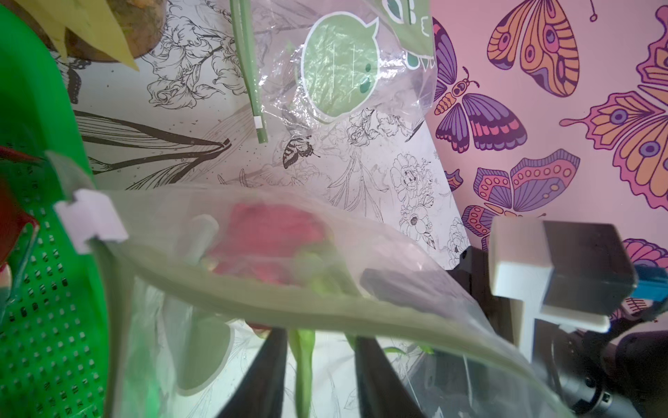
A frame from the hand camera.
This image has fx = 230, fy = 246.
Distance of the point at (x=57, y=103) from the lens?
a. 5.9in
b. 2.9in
a
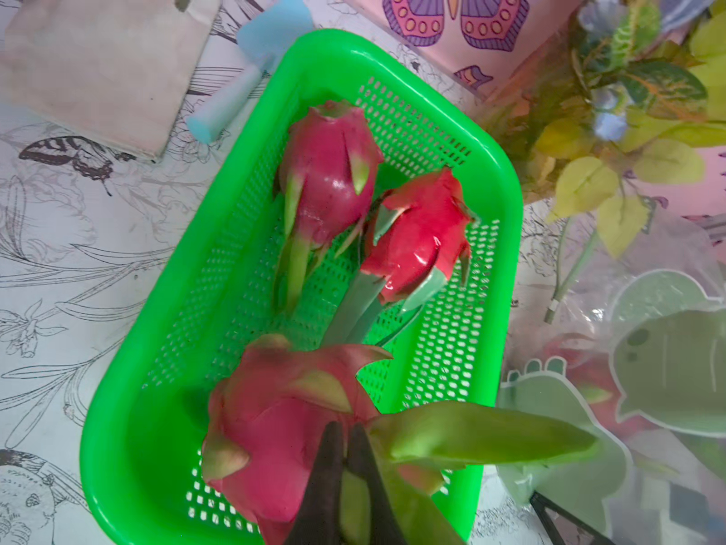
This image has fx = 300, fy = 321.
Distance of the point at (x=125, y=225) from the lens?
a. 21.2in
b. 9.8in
b
